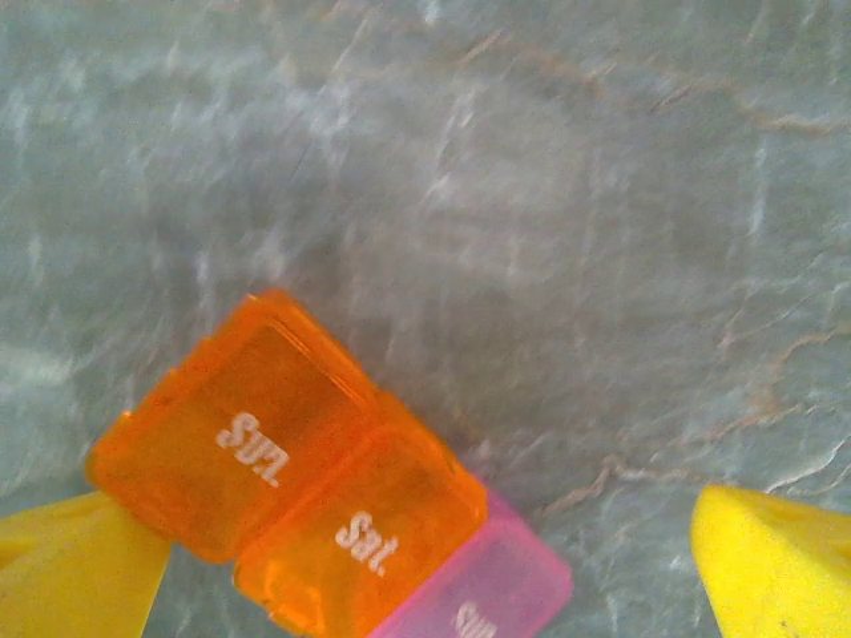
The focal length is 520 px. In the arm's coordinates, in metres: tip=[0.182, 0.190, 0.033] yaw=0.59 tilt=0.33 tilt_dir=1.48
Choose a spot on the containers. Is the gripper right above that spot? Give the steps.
Containers: pixel (331, 492)
Where the gripper would land: (432, 508)
Error right in the picture ≈ -0.018 m
Error up in the picture ≈ 0.005 m
Picture right, in the arm's axes = (cos(yaw), sin(yaw)) = (cos(0.59), sin(0.59)) = (0.831, 0.556)
Picture up, in the arm's axes = (-sin(yaw), cos(yaw)) = (-0.556, 0.831)
Move = error right · picture right + error up · picture up = -0.018 · (0.831, 0.556) + 0.005 · (-0.556, 0.831) = (-0.018, -0.006) m
New position = tip + move = (0.182, 0.190) + (-0.018, -0.006) = (0.164, 0.184) m
Distance to move = √((-0.018)² + (-0.006)²) = 0.019 m
Lined up (within 0.02 m)? 0.019 < 0.02, so yes
